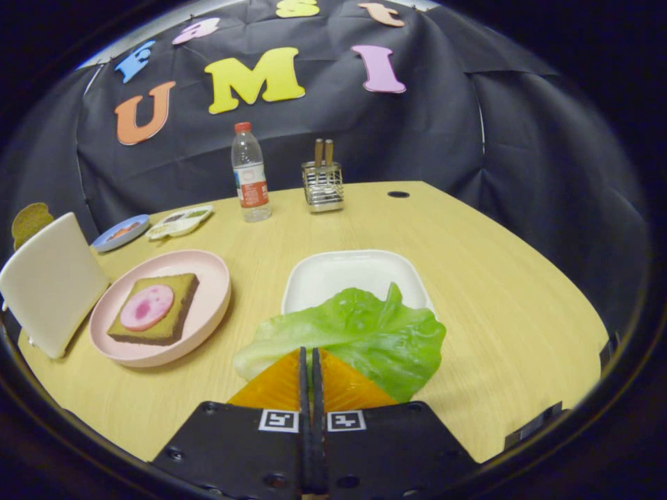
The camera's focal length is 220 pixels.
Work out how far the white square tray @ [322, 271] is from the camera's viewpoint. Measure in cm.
Roughly 27.2 cm.

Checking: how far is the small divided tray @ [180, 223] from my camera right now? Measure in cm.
Looks like 43.5 cm.

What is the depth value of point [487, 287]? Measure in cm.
The camera is 22.9 cm from point [487, 287].

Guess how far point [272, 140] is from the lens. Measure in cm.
It's about 67.7 cm away.

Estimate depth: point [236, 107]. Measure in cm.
The depth is 59.1 cm.

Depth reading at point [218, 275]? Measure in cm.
About 25.1 cm from the camera.

